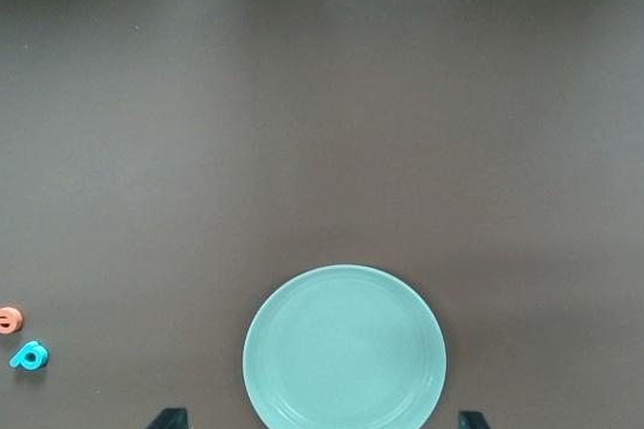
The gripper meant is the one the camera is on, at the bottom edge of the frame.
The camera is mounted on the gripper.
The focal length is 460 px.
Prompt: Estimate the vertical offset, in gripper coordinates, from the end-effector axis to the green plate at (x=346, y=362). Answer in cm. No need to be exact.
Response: down by 9

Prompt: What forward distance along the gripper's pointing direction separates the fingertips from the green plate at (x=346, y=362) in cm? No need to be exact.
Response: 30

